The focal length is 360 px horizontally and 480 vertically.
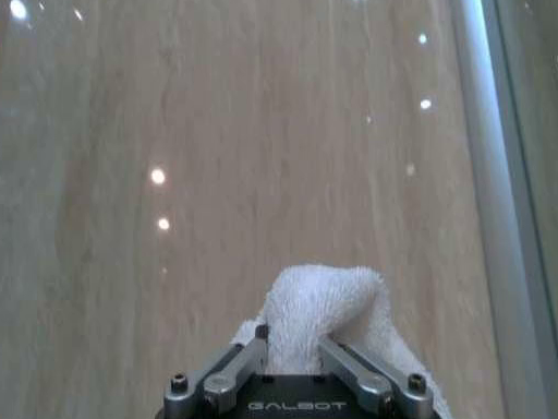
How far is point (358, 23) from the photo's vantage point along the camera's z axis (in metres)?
0.46

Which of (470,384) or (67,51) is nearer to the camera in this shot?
(67,51)

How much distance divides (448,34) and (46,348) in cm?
54.6

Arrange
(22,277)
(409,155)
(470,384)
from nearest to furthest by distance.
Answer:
(22,277)
(470,384)
(409,155)

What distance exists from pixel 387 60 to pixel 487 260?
8.58 inches

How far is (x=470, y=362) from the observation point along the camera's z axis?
1.262ft

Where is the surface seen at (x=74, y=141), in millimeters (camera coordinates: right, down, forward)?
(-184, -46, 313)

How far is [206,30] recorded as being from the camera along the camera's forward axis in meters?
0.39

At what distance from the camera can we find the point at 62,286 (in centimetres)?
28.3

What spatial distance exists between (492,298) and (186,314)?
1.112 ft

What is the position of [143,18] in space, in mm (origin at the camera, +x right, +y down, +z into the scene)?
(-142, -150, 367)

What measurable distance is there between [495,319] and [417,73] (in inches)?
9.52

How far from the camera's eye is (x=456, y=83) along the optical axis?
0.48 m

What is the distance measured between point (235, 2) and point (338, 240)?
0.770 ft

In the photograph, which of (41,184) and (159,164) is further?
(159,164)

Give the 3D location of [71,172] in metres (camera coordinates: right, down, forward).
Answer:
(-0.183, -0.024, 0.305)

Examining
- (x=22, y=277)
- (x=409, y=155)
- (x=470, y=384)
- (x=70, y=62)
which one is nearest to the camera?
(x=22, y=277)

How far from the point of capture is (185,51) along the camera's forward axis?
37.6cm

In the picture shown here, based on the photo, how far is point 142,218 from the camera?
1.045 feet

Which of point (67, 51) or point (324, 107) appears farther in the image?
point (324, 107)

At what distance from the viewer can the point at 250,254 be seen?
0.34m

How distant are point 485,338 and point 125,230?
1.270 ft

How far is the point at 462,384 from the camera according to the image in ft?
1.23
